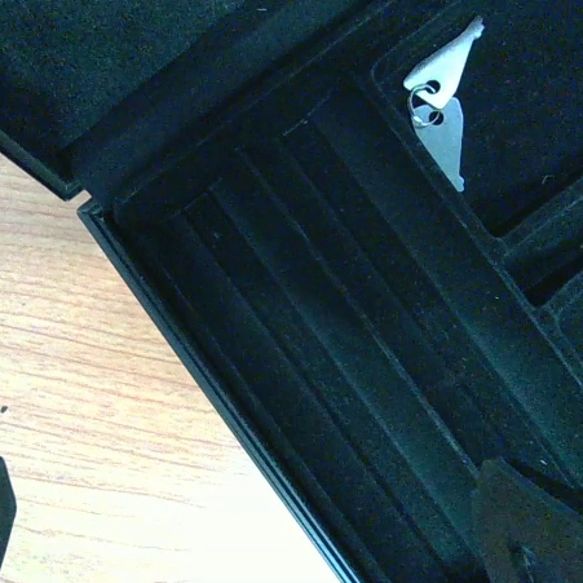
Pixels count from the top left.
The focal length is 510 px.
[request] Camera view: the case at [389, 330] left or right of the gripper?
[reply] Right, that's it.
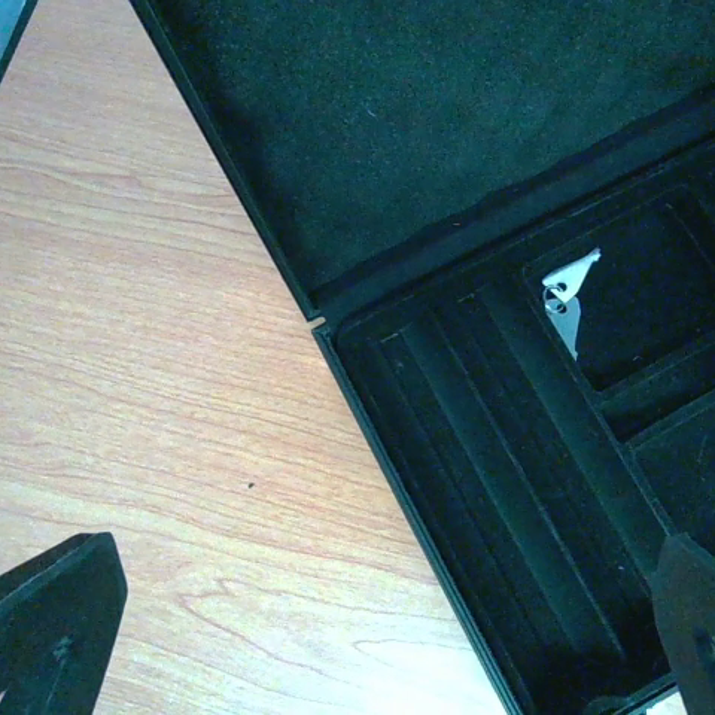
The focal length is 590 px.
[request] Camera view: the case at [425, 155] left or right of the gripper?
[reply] Right, that's it.
